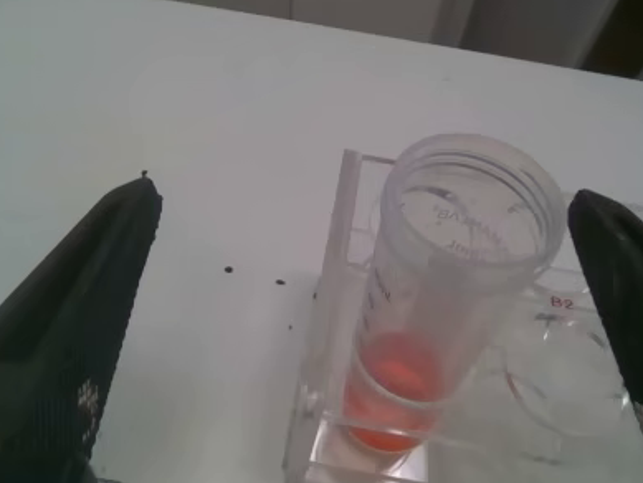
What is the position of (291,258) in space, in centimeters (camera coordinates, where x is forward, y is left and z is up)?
(22.1, 1.2, -0.7)

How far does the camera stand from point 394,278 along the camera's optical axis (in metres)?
0.10

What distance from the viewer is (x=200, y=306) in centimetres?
20.3

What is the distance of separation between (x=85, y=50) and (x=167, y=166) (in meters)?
0.10

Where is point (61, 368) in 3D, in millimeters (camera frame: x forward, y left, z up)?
(79, 38, -19)

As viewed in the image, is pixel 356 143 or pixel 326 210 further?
pixel 356 143

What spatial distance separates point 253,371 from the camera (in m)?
0.19

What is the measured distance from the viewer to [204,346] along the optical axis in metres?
0.20

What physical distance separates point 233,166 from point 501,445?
157mm

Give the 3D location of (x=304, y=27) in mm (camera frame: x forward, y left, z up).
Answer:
(306, 10, 124)

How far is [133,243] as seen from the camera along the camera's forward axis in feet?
0.36

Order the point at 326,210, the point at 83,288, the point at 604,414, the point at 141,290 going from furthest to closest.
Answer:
the point at 326,210 → the point at 141,290 → the point at 604,414 → the point at 83,288

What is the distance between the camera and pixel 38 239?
21.3 centimetres

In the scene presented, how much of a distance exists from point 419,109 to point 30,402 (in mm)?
242

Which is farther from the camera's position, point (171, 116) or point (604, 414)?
point (171, 116)

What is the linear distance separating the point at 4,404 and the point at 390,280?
0.207ft

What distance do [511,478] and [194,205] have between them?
157 mm

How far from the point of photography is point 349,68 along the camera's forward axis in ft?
0.95

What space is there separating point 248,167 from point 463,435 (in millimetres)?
143

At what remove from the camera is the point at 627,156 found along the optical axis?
272 mm

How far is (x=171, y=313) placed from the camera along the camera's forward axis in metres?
0.20

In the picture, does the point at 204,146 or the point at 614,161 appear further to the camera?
the point at 614,161

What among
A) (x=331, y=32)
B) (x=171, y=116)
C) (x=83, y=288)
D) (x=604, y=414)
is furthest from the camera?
(x=331, y=32)
